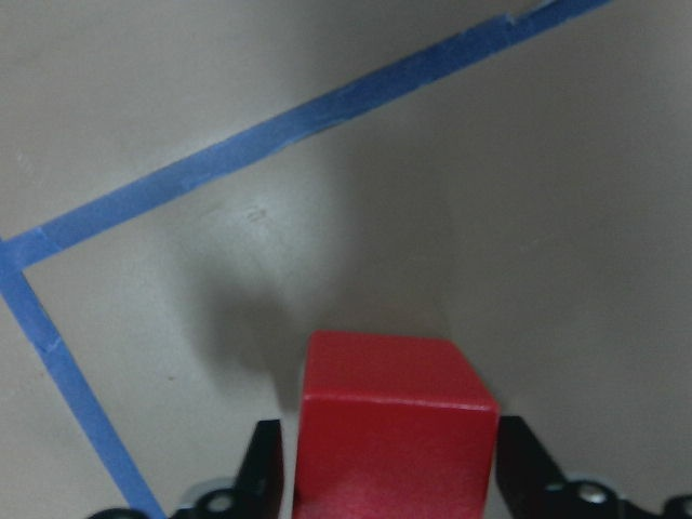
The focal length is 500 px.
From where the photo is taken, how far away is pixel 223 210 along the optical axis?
0.159m

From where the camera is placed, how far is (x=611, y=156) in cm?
16.1

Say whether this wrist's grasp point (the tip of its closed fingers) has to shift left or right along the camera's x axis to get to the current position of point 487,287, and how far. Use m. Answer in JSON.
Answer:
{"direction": "right", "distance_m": 0.034}

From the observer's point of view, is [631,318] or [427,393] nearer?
[427,393]

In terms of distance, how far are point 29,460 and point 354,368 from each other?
126mm

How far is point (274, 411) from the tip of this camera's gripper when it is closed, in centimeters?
4.1

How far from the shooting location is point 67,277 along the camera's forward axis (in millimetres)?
162

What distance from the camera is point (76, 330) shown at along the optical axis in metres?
0.165

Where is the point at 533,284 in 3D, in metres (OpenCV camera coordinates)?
(0.062, 0.008, 0.169)

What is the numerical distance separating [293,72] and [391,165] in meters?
0.041

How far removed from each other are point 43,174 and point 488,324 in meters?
0.151

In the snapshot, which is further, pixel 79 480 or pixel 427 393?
pixel 79 480

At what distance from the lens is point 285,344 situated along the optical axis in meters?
0.169

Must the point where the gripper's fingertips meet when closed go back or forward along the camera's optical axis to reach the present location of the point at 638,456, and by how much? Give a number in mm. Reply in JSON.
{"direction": "forward", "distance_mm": 24}

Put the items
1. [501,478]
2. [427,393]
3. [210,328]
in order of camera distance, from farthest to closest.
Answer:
1. [210,328]
2. [501,478]
3. [427,393]

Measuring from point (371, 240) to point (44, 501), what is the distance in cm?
14.9

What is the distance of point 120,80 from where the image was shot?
5.91 inches

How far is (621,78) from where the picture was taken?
0.156 metres

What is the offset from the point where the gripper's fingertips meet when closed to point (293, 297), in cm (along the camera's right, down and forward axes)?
(-3.1, -4.5, 0.6)

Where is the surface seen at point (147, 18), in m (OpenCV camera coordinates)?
(-0.059, -0.071, 0.147)

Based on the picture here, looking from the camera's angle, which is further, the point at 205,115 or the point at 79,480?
the point at 79,480

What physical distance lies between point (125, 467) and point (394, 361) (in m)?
0.106

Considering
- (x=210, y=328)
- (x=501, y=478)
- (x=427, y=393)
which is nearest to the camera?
(x=427, y=393)

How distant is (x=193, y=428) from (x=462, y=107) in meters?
0.140

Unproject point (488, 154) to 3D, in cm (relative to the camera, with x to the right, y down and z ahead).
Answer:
(4.4, -3.4, 15.9)

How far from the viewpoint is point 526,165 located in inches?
6.31

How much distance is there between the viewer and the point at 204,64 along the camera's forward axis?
5.91 inches
